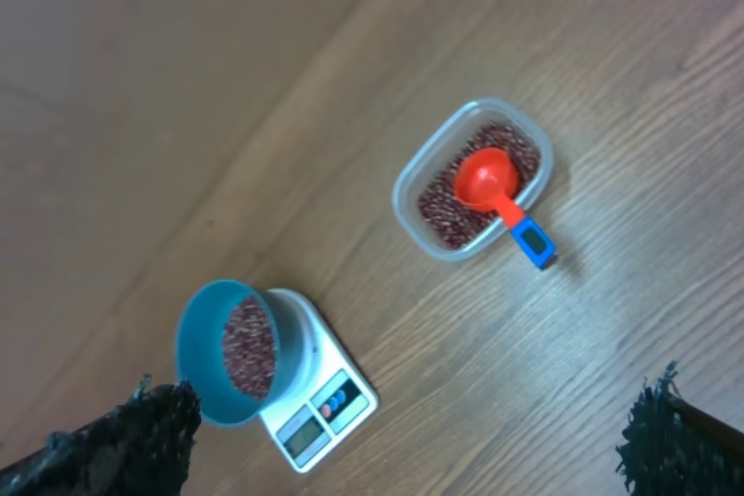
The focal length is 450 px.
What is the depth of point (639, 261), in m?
0.433
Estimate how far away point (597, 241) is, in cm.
45.1
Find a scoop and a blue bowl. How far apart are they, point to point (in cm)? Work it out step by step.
Scoop: pixel (487, 178), depth ≈ 45.1 cm
Blue bowl: pixel (230, 407), depth ≈ 54.0 cm
Gap across the image ≈ 39.7 cm
Depth gap = 54.0 − 45.1 = 8.9 cm
Distance = √(gap across the image² + depth gap²) = √(39.7² + 8.9²) = 40.7 cm
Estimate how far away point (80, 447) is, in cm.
6.4
